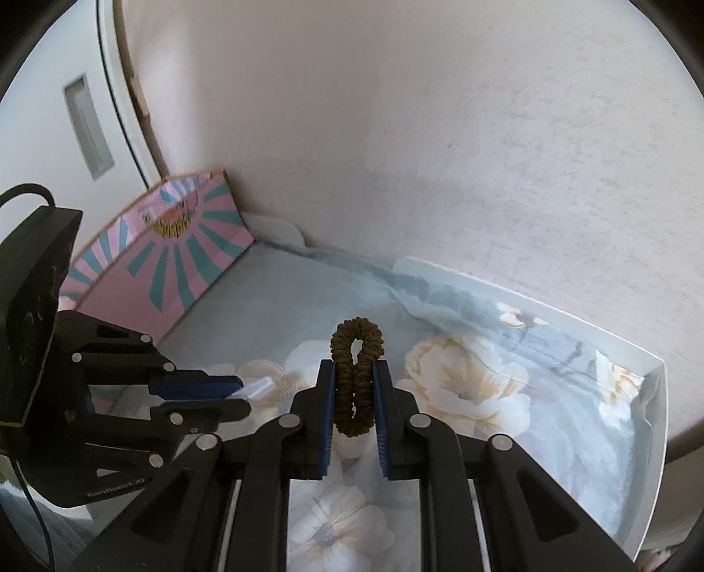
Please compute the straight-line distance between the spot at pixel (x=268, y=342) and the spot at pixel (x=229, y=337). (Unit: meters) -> 0.045 m
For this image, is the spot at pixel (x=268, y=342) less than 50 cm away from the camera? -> yes
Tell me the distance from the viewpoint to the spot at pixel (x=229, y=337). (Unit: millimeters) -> 238 mm
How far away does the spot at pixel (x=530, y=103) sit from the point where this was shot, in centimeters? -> 9.8 cm
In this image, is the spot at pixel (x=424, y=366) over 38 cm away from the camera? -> no
